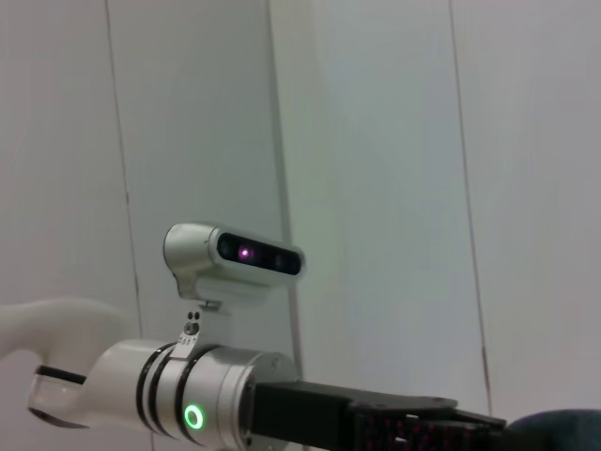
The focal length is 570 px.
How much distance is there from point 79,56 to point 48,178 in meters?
0.25

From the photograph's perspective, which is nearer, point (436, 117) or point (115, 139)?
point (436, 117)

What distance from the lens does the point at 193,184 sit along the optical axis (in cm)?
119.6

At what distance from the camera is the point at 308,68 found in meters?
0.99

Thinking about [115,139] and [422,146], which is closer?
[422,146]

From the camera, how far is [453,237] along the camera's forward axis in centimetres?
65.5

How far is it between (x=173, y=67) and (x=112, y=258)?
0.41 metres

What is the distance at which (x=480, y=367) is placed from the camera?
63.7 cm

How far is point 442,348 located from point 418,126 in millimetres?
274

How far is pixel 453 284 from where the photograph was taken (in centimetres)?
66.7

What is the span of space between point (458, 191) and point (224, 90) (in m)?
0.70

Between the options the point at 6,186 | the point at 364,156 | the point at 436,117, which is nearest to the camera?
the point at 436,117

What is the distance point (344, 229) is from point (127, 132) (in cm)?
51.3

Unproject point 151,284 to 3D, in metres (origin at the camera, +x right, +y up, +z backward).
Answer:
(-0.326, -0.119, -1.197)

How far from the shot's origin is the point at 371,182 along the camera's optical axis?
0.83 meters

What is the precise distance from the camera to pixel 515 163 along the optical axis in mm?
542

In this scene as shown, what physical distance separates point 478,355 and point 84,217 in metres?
0.84

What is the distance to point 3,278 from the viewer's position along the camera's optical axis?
3.721 ft

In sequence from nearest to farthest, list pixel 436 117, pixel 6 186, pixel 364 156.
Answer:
pixel 436 117 < pixel 364 156 < pixel 6 186

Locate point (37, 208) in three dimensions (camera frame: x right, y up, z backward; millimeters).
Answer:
(-532, 38, -1133)

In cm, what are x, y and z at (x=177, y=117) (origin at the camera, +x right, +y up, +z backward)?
(-26.5, 22.6, -117.5)

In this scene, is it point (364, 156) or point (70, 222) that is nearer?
point (364, 156)

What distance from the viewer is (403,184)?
0.74 meters
